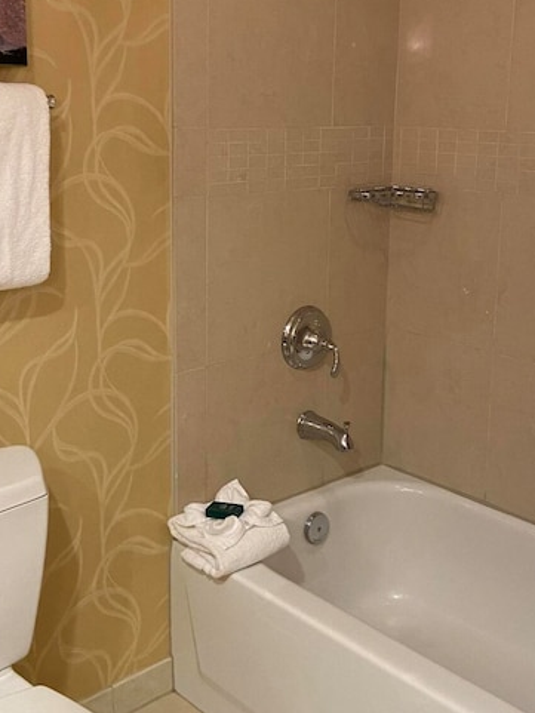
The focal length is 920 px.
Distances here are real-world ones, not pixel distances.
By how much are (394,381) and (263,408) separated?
0.49 metres

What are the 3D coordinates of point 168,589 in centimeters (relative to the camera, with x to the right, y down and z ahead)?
(-24, 55, 225)

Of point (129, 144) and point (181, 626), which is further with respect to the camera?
point (181, 626)

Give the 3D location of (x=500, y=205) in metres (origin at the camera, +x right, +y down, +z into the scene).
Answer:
(0.57, -0.37, 2.25)

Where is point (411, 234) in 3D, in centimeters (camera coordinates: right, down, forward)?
(39, -33, 247)

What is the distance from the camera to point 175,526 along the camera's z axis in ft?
7.08

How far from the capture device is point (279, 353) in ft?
7.54

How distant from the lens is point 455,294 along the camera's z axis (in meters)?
2.40

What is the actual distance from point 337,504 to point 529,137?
3.44 feet

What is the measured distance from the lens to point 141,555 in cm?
217

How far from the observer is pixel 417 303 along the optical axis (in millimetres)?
2503

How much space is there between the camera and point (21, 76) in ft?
5.60

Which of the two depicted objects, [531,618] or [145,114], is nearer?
[145,114]

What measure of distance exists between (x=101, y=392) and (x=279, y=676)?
703 mm

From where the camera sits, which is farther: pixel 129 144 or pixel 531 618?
pixel 531 618

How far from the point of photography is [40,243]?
1715 millimetres

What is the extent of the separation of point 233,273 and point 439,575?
1008 millimetres

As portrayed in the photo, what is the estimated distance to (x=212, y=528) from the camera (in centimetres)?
209

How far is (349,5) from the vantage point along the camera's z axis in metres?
2.22

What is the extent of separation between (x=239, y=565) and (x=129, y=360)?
501 mm

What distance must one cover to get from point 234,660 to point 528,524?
0.80m
